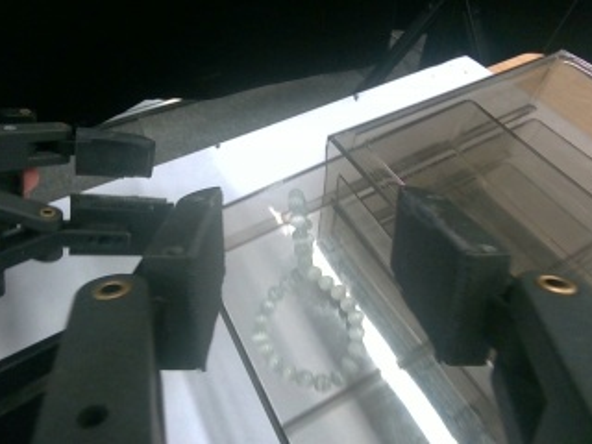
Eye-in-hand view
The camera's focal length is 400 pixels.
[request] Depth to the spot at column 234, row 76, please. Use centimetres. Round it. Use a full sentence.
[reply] The distance between the lens and the spot at column 234, row 76 is 117 centimetres.
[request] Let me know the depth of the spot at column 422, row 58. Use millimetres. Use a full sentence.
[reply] The camera is separated from the spot at column 422, row 58 by 1421 millimetres.
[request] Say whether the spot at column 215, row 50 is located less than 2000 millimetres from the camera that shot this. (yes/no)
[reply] Yes
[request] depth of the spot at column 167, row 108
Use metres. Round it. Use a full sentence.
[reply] Along the camera's viewing axis, the spot at column 167, row 108 is 1.28 metres out.
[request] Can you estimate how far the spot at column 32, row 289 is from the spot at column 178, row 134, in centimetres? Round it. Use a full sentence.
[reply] From the spot at column 178, row 134 to the spot at column 32, row 289 it is 107 centimetres.
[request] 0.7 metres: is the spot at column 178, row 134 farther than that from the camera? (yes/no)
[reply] Yes
